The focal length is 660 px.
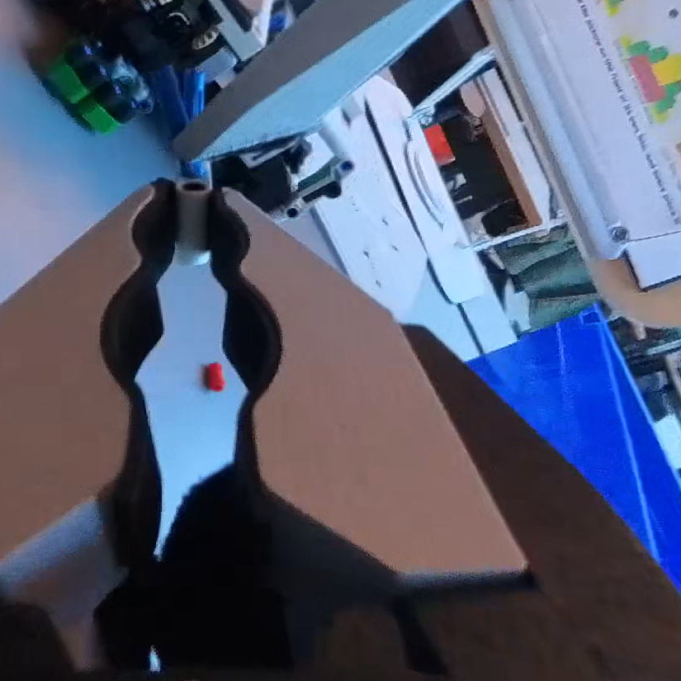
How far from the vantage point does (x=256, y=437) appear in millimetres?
79

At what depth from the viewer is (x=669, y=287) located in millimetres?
526

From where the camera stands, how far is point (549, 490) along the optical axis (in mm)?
80

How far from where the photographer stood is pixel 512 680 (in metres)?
0.064

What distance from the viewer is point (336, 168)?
10.38 inches

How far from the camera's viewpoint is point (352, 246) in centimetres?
41.7

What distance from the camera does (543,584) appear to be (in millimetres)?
71

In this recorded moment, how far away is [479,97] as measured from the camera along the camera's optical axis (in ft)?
5.141

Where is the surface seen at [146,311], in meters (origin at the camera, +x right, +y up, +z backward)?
(-0.031, 0.005, -0.100)

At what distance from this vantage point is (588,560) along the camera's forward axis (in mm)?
74

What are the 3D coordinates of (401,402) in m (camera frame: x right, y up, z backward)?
(0.006, -0.007, -0.088)
